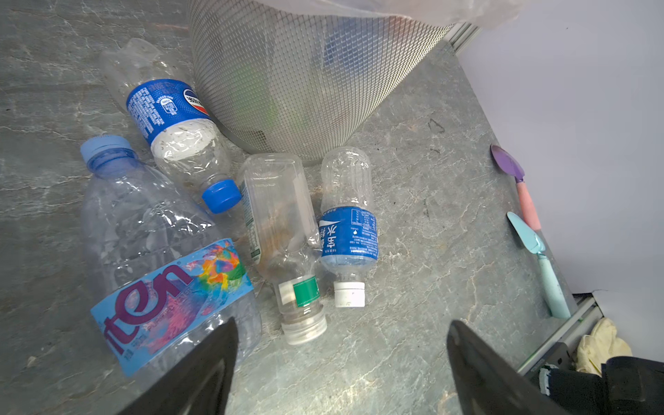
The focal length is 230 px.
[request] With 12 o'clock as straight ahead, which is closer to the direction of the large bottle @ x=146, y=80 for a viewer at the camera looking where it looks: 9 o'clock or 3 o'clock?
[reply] 9 o'clock
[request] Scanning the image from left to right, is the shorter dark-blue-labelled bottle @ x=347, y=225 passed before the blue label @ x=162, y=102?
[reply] no
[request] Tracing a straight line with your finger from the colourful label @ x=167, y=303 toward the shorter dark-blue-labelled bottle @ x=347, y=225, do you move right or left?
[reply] right
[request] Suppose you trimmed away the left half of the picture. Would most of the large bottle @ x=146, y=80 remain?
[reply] no
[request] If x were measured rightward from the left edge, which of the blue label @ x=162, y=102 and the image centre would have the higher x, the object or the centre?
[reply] the centre
